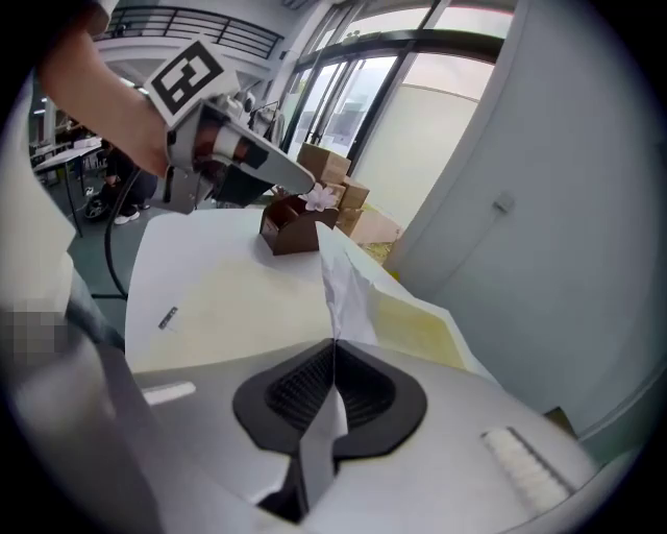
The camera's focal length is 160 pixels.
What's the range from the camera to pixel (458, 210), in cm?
70.7
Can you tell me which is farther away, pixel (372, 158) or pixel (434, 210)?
pixel (372, 158)
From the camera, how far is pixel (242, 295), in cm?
22.7
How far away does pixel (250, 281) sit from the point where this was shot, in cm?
25.6
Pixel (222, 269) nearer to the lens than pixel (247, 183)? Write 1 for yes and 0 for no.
0
